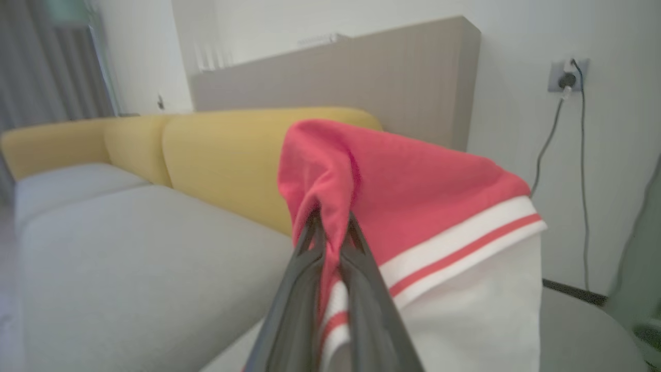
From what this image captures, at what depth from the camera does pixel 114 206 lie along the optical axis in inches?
36.70

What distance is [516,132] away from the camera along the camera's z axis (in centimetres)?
80.7

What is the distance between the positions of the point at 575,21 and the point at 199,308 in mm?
1157

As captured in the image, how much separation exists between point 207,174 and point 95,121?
5.755 ft

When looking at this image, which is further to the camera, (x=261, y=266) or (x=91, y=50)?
(x=91, y=50)

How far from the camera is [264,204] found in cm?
81.7

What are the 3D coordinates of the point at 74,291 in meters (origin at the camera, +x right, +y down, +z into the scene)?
(-0.536, 0.198, 0.500)

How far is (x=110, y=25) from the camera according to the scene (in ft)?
6.640

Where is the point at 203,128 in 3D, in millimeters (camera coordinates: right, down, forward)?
(-506, -274, 999)

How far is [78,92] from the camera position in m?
2.401

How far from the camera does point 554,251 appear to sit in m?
0.841

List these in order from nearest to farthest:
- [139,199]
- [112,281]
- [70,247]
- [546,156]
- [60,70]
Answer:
[112,281] → [70,247] → [546,156] → [139,199] → [60,70]

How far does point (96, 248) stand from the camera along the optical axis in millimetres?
644

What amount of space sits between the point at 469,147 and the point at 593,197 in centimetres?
39.0

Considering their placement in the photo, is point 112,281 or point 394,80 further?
point 394,80

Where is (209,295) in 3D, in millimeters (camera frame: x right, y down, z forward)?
(-238, 195, 491)

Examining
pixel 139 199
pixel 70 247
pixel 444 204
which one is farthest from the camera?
pixel 139 199

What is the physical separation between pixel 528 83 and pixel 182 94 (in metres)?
1.785

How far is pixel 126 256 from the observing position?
0.605 m

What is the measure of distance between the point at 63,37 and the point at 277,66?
9.229 feet

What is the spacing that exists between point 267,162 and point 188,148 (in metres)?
0.555

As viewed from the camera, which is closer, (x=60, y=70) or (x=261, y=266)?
(x=261, y=266)

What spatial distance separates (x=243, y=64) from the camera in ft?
3.769
